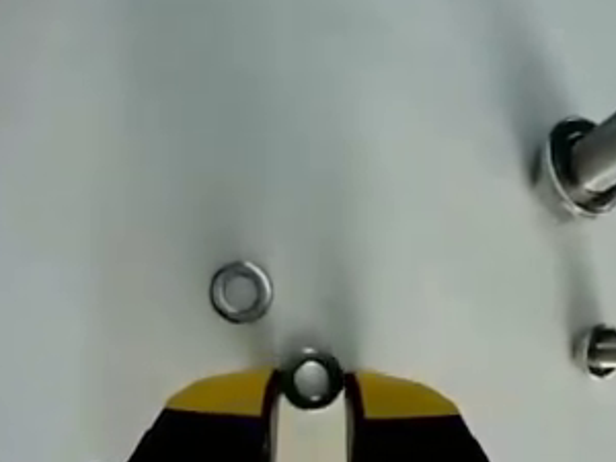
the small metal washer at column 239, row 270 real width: 0.8 inches
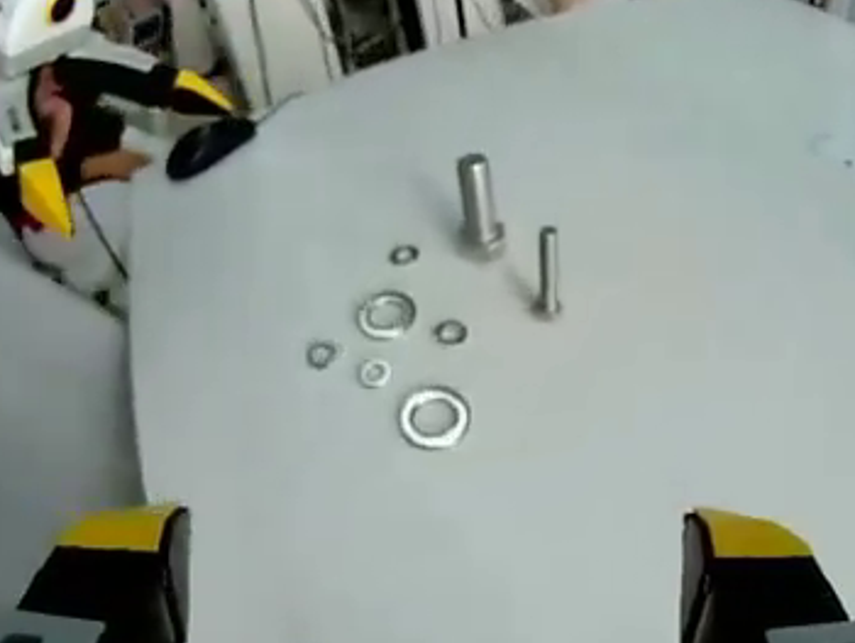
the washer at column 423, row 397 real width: 1.4 inches
